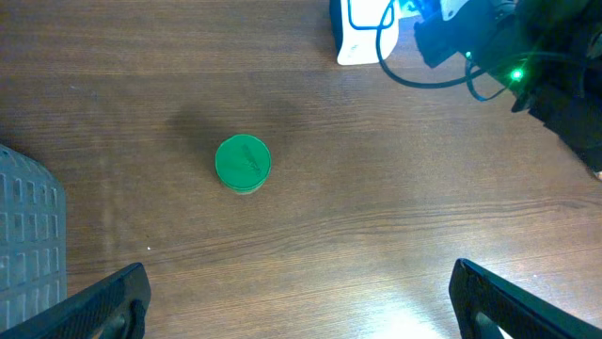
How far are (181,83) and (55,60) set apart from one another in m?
0.166

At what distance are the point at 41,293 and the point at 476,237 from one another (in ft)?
1.918

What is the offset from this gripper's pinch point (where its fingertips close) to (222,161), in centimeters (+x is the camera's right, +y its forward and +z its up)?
(-9.2, 26.2, 4.4)

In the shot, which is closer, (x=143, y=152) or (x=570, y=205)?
(x=143, y=152)

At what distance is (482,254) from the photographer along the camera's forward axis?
19.70 inches

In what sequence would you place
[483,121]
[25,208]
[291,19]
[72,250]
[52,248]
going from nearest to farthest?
[25,208] → [52,248] → [72,250] → [291,19] → [483,121]

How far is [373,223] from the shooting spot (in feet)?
1.544

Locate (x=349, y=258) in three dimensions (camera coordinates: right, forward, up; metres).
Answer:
(0.071, 0.454, -0.131)

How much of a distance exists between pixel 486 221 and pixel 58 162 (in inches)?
25.51

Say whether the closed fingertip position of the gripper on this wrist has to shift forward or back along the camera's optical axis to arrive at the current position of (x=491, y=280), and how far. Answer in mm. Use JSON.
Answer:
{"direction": "back", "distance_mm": 17}

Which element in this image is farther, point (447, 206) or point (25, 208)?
point (447, 206)

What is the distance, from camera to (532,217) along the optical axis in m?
0.532

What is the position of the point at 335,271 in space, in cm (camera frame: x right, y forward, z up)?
(4.9, 44.7, -14.8)

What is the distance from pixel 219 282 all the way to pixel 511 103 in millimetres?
591

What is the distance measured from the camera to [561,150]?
1.865 ft

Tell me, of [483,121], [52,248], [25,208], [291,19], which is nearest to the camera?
[25,208]

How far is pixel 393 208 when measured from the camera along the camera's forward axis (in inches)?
18.93

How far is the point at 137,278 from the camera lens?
8.9cm

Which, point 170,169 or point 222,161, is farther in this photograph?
point 170,169

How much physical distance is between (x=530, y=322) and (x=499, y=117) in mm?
592

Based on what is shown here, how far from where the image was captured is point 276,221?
1.445 feet

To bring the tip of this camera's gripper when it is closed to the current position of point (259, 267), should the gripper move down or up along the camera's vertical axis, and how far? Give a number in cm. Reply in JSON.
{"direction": "down", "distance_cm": 10.2}

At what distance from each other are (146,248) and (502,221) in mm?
562

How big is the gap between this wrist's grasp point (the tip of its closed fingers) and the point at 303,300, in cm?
36.8

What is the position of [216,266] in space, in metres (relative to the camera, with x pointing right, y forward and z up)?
(-0.116, 0.415, -0.131)

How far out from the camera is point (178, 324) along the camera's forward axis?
1.294 ft

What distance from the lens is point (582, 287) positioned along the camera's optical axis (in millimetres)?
531
